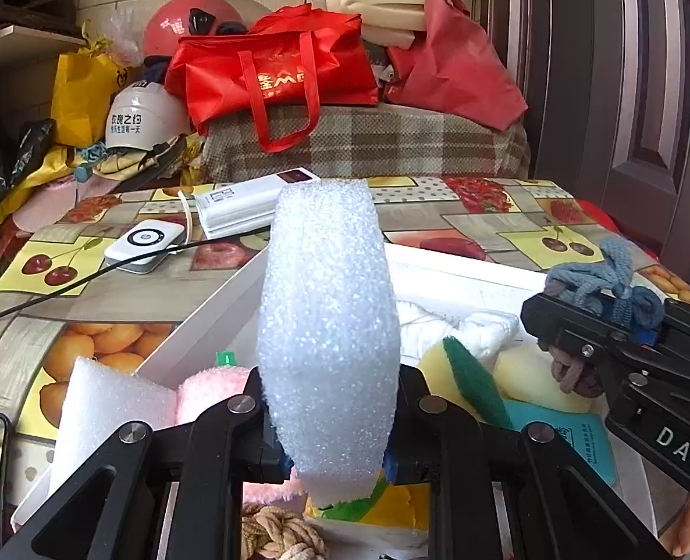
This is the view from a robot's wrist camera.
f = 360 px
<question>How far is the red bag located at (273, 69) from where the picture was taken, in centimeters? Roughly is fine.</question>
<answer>Estimated at 56 cm.</answer>
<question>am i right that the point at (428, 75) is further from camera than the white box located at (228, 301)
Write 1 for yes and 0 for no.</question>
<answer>1</answer>
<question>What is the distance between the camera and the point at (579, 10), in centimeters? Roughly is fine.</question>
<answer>The point at (579, 10) sits about 57 cm away.</answer>
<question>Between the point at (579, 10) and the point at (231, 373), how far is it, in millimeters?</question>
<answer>Roughly 1070 mm.</answer>
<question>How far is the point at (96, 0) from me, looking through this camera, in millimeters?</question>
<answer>577 mm, roughly.</answer>
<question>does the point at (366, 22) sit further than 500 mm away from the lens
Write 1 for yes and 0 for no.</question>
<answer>1</answer>
